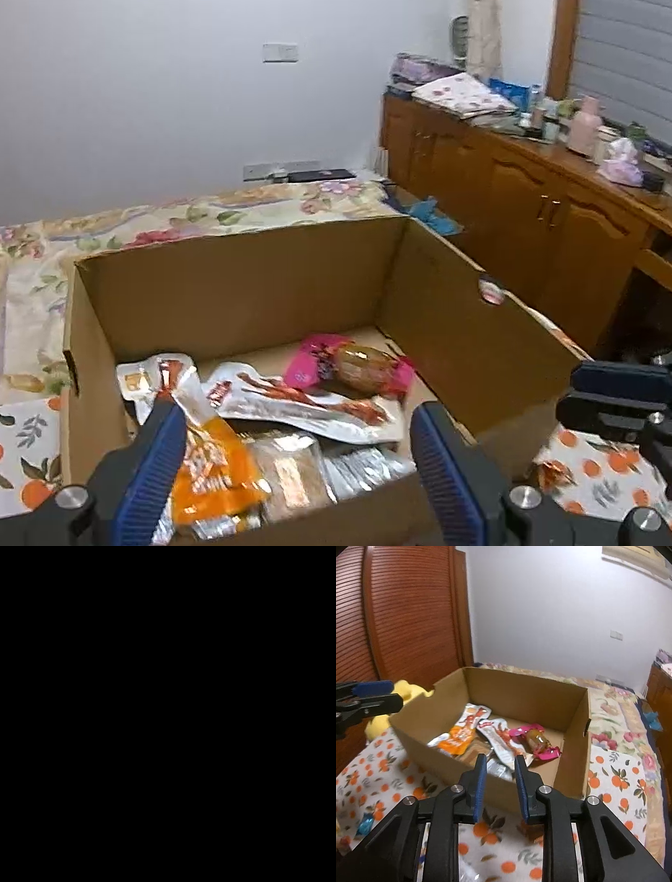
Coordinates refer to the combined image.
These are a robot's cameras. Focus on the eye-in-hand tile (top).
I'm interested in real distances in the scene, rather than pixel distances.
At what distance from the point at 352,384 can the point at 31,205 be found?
198.9 cm

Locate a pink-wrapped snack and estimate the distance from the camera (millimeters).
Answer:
[346,366], 375 millimeters

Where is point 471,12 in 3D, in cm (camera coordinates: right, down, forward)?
(68.3, -127.0, 182.4)

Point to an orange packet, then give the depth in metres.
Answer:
(210, 469), 0.275 metres

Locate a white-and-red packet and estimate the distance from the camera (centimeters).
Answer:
[306, 404], 35.1 centimeters

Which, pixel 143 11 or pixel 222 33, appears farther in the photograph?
pixel 222 33

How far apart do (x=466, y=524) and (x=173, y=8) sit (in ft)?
6.749

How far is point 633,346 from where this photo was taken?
4.598 feet

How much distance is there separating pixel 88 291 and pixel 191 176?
6.124 feet

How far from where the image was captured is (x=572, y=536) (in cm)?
6.3

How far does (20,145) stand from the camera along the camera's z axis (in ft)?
5.061

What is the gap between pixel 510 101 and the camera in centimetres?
183.4

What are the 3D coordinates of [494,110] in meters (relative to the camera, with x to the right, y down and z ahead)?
(0.696, -0.711, 1.756)

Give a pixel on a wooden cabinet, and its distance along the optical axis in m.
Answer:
(558,226), 1.454 m

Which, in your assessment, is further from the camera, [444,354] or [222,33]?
[222,33]

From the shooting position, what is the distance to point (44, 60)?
1.417 meters

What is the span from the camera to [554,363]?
0.281 meters

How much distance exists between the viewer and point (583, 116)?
1.495m

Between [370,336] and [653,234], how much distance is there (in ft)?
3.917

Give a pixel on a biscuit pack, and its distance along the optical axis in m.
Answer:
(295, 477), 0.284 m

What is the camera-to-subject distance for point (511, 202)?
1638 mm

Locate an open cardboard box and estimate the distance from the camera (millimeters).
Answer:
[276,544], 172 millimeters

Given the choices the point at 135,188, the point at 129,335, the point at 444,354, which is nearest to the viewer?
the point at 129,335
